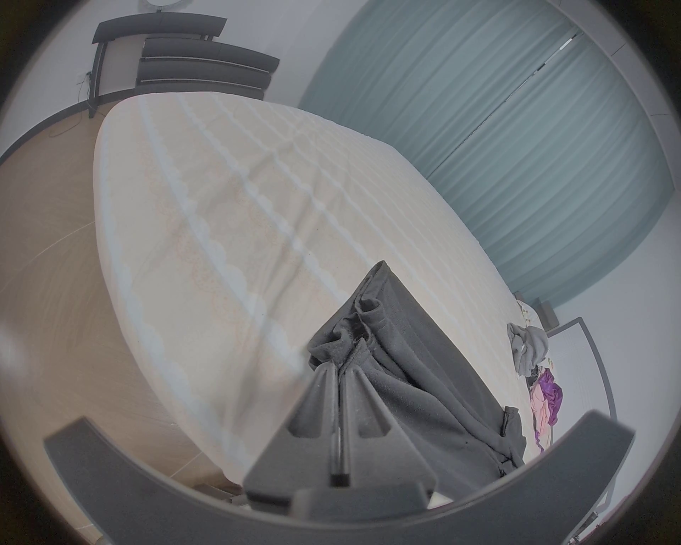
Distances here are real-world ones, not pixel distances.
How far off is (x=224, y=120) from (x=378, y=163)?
1.548 feet

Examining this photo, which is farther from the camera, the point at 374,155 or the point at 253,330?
the point at 374,155

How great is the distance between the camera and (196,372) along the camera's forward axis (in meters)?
0.091

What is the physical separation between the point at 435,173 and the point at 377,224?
144.1 centimetres

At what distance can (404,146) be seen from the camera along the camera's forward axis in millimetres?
1322

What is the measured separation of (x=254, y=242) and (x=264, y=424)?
0.146 metres

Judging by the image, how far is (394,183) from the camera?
51.7 cm

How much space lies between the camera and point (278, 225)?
0.186 meters

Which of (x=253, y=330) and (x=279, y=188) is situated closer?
(x=253, y=330)

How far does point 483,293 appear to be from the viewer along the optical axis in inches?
19.82

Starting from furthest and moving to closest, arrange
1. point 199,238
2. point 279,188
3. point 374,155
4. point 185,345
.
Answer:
1. point 374,155
2. point 279,188
3. point 199,238
4. point 185,345

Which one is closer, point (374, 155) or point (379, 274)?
point (379, 274)

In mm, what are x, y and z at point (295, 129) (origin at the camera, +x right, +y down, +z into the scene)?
(-100, -334, 358)

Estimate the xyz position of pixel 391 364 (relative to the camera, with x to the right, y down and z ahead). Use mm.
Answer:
(51, 88, 163)

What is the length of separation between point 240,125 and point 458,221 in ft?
3.460

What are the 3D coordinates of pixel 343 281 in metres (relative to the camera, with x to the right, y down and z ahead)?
(0.005, 0.010, 0.198)

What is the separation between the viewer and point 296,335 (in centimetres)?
14.0

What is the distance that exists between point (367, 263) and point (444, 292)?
0.194 metres

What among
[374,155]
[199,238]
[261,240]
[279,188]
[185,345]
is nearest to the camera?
[185,345]

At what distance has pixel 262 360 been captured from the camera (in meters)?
0.117

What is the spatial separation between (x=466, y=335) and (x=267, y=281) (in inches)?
13.95

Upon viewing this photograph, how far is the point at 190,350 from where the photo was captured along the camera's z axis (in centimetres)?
9.5

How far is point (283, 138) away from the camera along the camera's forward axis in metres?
0.298
